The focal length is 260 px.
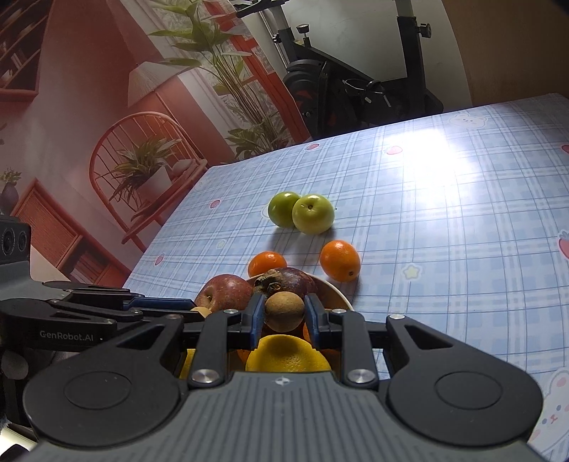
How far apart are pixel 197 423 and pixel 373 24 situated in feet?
4.424

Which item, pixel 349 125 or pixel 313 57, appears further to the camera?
pixel 349 125

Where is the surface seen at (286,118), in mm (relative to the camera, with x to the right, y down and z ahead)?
(20, -535, 1129)

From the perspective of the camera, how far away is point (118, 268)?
89.3cm

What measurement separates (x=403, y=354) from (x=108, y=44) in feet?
3.690

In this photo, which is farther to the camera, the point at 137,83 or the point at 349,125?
the point at 349,125

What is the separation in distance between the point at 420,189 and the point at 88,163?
38.57 inches

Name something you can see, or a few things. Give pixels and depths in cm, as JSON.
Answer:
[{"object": "bowl", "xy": [338, 295], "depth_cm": 20.7}, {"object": "printed backdrop", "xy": [106, 124], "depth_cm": 72.7}]

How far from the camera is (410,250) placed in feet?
0.746

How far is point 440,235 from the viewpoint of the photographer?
219mm

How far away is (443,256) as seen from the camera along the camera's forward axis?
8.01 inches

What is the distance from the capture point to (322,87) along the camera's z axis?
1.015 metres

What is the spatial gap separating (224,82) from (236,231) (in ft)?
2.696

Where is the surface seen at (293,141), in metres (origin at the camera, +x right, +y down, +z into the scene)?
(0.054, -0.439, 1.193)

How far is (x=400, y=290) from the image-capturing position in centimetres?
20.7

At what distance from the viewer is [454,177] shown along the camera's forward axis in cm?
25.1

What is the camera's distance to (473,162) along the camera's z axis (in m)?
0.248

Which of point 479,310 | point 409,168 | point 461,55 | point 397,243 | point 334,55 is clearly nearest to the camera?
point 479,310
